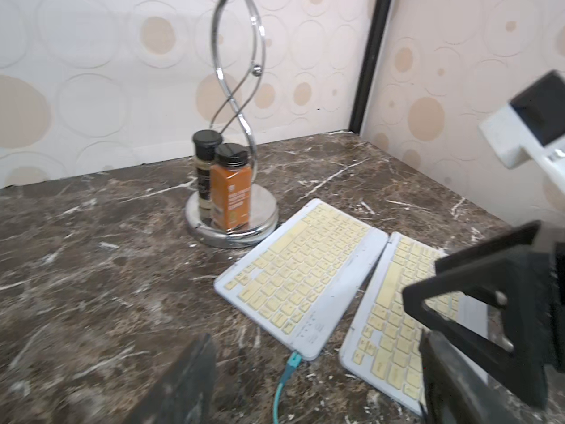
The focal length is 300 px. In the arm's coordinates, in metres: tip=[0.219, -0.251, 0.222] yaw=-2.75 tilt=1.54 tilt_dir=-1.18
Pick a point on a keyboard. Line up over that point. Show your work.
Keyboard: at (294, 284)
Going straight down, the gripper lands: below the image
Error right in the image ≈ 0.008 m
Error up in the image ≈ 0.219 m
Image right, in the arm's axes = (cos(yaw), sin(yaw)) = (cos(-2.75), sin(-2.75)) = (-0.924, -0.382)
Image up, in the arm's axes = (-sin(yaw), cos(yaw)) = (0.382, -0.924)
Move = error right × image right + error up × image up = 0.008 × (-0.924, -0.382) + 0.219 × (0.382, -0.924) = (0.076, -0.205) m
Goal = tip + move = (0.219, -0.251) + (0.076, -0.205) = (0.295, -0.456) m
Length of the move = √(0.076² + (-0.205)²) = 0.219 m
Lined up already (within 0.02 m)? 0.219 ≥ 0.02, so no
